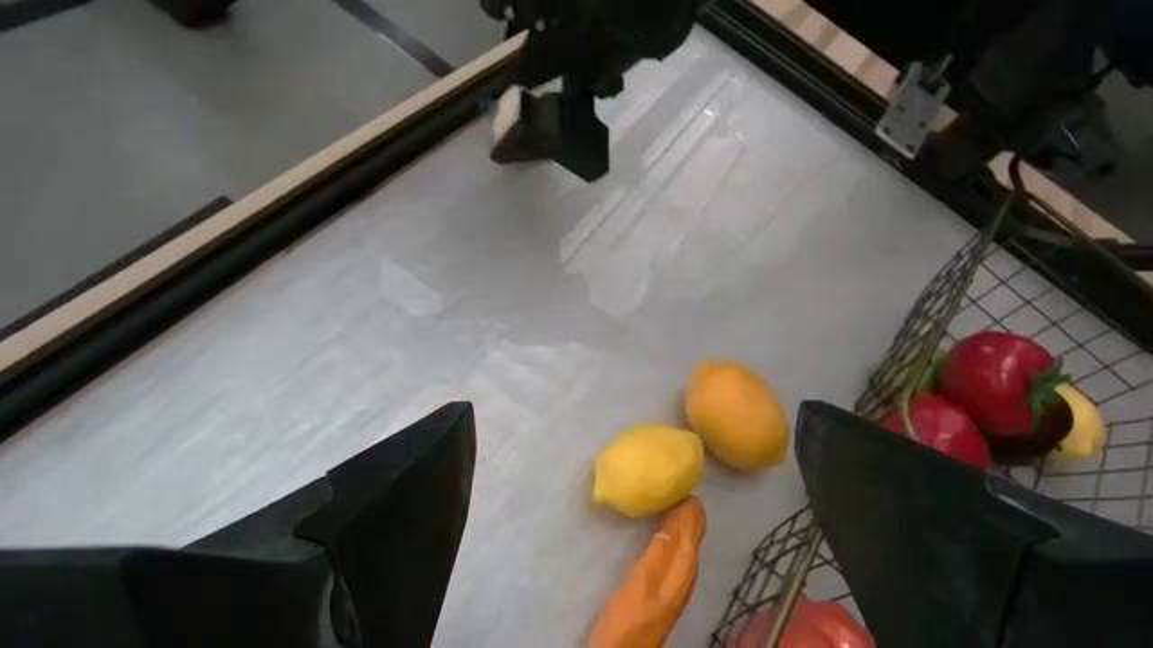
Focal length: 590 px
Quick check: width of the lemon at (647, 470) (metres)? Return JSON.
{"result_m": 0.065}

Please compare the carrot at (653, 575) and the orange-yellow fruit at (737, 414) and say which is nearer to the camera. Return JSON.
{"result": "carrot"}

